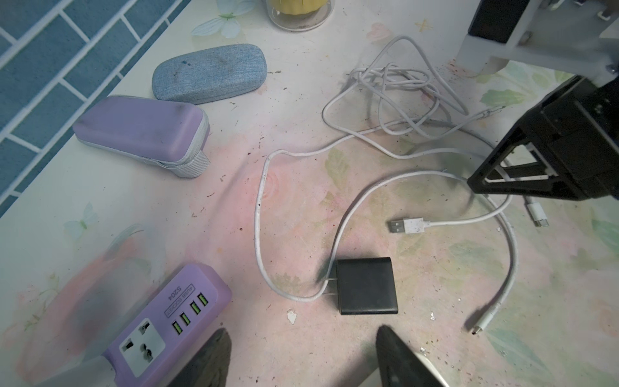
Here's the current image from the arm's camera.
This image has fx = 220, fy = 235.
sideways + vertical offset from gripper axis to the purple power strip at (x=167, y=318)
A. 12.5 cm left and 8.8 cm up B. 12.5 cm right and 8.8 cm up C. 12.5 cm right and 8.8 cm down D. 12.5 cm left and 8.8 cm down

D.

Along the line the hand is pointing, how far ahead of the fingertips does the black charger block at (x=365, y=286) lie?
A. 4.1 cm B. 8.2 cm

B.

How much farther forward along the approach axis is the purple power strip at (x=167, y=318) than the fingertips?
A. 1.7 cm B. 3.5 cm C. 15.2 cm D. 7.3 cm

D.

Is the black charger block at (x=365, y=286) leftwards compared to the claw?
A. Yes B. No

B.

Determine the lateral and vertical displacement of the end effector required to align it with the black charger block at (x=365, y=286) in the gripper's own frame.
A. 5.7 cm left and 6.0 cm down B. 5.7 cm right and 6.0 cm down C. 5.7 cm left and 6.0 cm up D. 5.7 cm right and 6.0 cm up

B.

